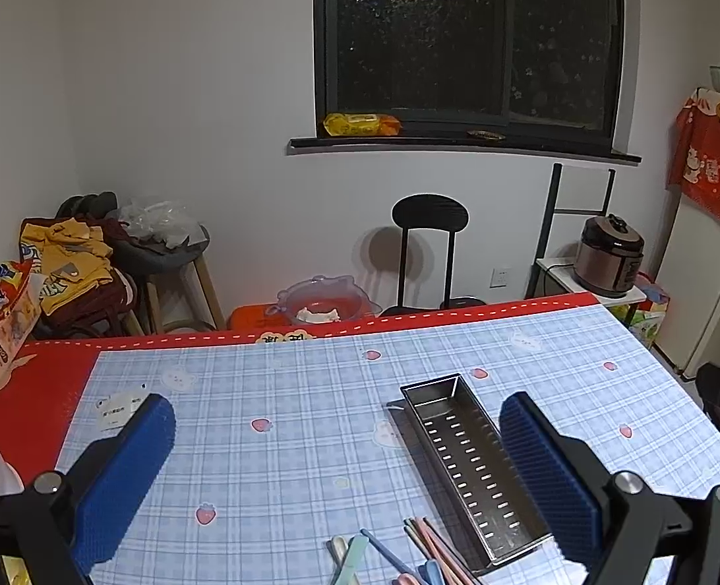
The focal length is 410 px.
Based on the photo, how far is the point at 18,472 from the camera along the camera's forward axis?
0.390 m

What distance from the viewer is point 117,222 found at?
3.286 feet

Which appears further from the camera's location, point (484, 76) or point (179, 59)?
point (484, 76)

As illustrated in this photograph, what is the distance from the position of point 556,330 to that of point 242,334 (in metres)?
0.602

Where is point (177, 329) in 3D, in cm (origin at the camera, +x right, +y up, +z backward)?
(-69.5, -14.3, -143.4)

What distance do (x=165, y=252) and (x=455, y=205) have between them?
893 millimetres

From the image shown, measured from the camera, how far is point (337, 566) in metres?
0.368

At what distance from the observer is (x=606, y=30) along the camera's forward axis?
1301mm

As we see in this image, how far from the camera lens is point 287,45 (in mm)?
1081

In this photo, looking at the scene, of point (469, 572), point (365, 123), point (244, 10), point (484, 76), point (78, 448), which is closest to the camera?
point (469, 572)

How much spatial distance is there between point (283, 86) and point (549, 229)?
1223 mm

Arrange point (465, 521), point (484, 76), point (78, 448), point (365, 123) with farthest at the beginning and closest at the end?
point (484, 76) > point (365, 123) > point (78, 448) > point (465, 521)

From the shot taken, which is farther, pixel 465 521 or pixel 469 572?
pixel 465 521

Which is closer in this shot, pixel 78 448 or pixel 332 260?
pixel 78 448

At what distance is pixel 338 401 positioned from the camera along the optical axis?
0.585 m

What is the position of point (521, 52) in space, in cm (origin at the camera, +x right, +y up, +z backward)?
(65.8, 95.0, -132.5)

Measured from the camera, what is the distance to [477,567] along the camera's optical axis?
36.3 cm

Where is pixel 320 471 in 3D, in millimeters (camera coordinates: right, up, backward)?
(-48, -228, -480)

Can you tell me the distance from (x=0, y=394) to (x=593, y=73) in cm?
226.9

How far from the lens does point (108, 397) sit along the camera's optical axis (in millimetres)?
550

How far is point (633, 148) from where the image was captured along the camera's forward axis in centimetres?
149.2

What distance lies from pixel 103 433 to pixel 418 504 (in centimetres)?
45.5

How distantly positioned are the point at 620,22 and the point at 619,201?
0.876m
